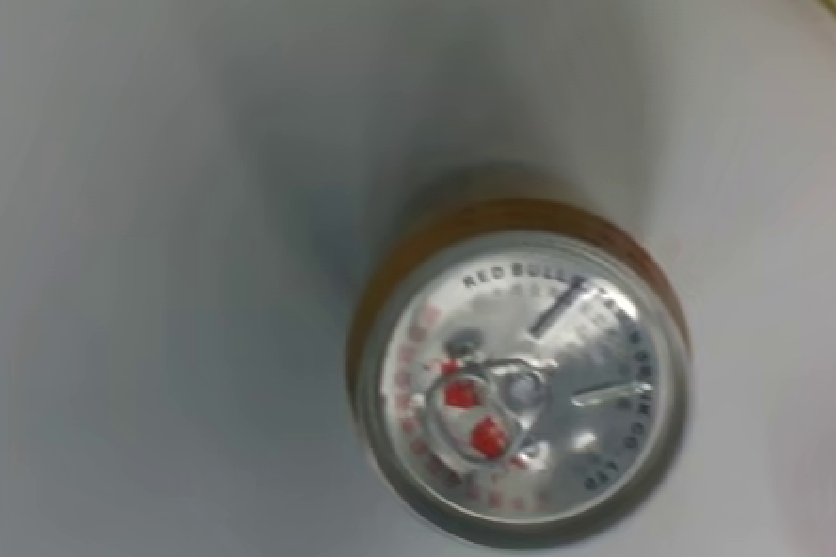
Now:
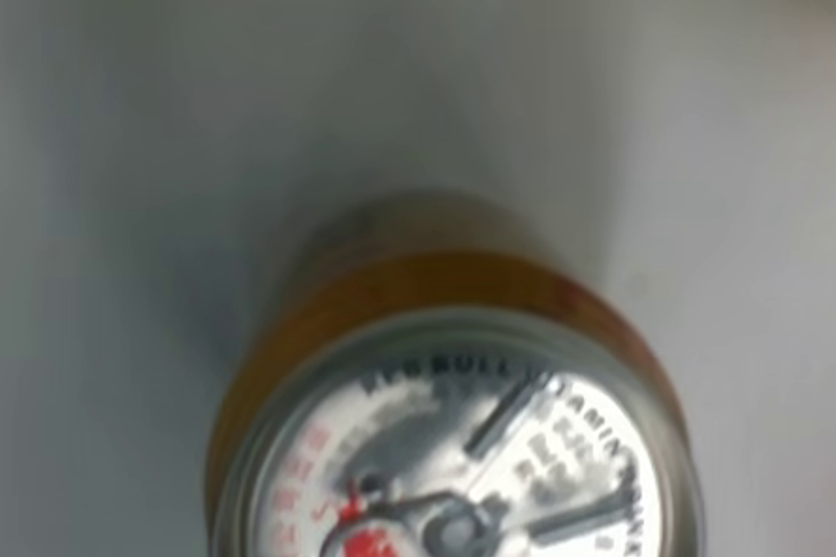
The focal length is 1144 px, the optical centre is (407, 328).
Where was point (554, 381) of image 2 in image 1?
[594, 287]
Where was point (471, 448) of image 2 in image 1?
[535, 330]
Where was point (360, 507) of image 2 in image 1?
[457, 364]
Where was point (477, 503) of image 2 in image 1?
[537, 369]
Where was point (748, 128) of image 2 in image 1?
[766, 128]
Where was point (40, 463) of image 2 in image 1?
[202, 354]
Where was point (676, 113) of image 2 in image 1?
[710, 113]
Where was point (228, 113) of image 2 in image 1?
[364, 94]
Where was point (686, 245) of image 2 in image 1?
[711, 217]
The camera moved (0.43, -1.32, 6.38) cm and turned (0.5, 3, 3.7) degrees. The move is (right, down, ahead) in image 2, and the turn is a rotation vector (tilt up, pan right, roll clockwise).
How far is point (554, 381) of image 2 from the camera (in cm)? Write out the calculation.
Same point in image 1: (594, 287)
Lens distortion: small
With the camera's turn undone = (594, 287) rotated by (-0.5, -3, -3.7) degrees = (530, 287)
Parallax in y = 287 - 381 = -94 px
Pixels from centre = 287 - 328 = -41 px
Depth = (focal length × move down - pixels from centre × move ahead) / parallax = (1144 × (-1.32) - (-41) × 6.38) / (-94) = (-1510.08 - (-261.58)) / (-94) = -1248.5 / (-94) = 13.3 cm
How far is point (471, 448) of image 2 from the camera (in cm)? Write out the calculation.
Same point in image 1: (535, 330)
Lens distortion: small
With the camera's turn undone = (535, 330) rotated by (-0.5, -3, -3.7) degrees = (475, 334)
Parallax in y = 334 - 448 = -114 px
Pixels from centre = 334 - 328 = 6 px
Depth = (focal length × move down - pixels from centre × move ahead) / parallax = (1144 × (-1.32) - 6 × 6.38) / (-114) = (-1510.08 - 38.28) / (-114) = -1548.36 / (-114) = 13.6 cm
